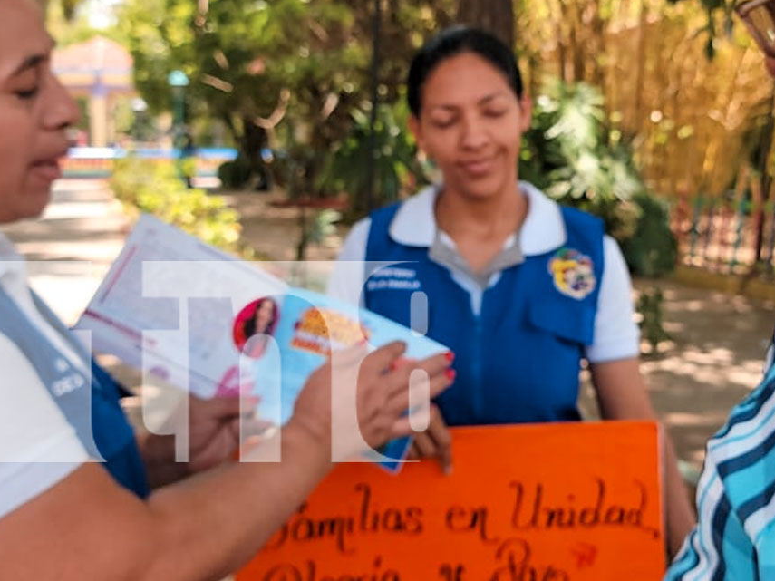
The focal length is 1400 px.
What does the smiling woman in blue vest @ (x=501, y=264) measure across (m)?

0.4

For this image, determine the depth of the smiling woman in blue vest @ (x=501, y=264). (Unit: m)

1.8

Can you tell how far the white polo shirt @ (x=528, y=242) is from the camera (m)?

1.8

